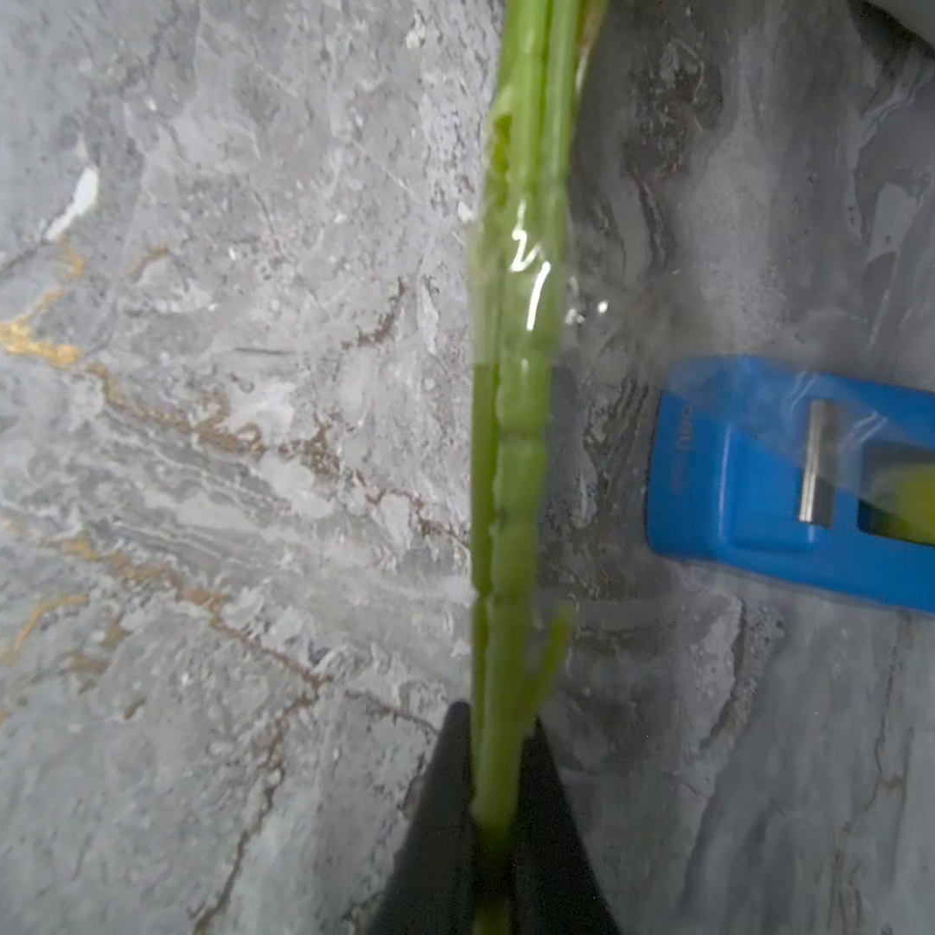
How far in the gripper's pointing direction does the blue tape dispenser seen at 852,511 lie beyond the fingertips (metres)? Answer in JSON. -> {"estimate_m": 0.056}
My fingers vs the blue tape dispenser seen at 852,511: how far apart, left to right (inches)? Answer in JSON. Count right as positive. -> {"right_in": 3.5}
